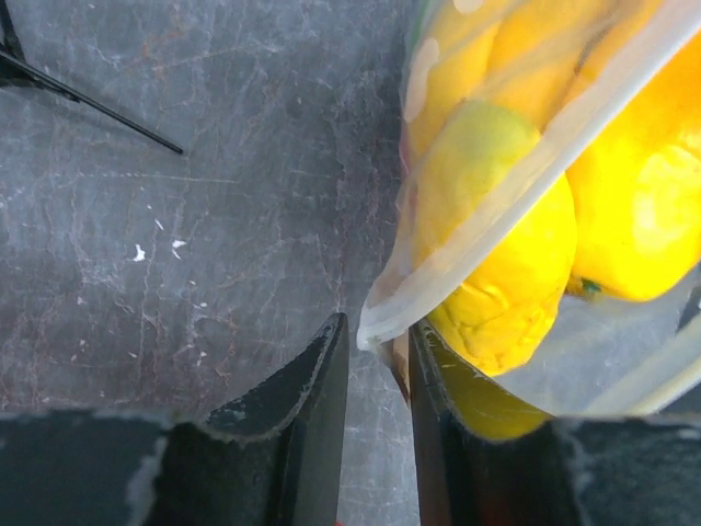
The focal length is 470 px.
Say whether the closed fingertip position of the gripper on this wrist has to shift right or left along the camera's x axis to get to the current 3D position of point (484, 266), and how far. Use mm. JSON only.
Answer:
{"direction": "right", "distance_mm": 26}

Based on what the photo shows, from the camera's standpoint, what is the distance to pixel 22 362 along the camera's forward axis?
1.003 feet

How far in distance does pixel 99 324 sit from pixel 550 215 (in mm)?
286

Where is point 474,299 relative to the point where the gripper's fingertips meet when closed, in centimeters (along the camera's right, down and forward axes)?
(2.5, -0.9, -2.4)

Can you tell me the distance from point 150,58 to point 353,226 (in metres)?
0.172

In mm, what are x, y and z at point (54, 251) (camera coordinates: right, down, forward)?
(-186, -7, 310)

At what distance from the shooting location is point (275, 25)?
1.051ft

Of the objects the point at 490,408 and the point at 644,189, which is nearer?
the point at 490,408

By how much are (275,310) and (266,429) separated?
24.4 cm

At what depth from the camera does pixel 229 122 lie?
0.316 metres

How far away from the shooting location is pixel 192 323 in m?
0.308

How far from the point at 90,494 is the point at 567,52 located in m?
0.132

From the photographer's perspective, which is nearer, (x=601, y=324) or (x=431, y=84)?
(x=431, y=84)

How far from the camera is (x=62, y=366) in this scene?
306 millimetres

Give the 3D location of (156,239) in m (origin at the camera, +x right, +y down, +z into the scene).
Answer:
(-0.123, -0.015, 0.311)

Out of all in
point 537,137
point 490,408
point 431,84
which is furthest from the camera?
point 431,84

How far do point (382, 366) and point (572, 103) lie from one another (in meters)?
0.224

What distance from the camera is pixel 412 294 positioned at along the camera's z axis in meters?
0.120

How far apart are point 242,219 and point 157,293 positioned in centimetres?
7.1

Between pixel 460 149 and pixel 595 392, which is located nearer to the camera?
pixel 460 149

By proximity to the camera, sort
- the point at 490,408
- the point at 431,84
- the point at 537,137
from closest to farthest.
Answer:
the point at 490,408
the point at 537,137
the point at 431,84

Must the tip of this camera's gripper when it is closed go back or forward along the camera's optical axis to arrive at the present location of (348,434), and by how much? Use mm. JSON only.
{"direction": "forward", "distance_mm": 155}

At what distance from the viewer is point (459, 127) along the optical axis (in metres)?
0.124

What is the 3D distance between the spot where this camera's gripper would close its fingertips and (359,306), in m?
0.160

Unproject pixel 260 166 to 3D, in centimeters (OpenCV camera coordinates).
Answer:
(-5.8, -6.3, 31.4)

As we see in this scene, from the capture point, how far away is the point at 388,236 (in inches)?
12.29

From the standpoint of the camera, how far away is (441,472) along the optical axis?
7.4 centimetres
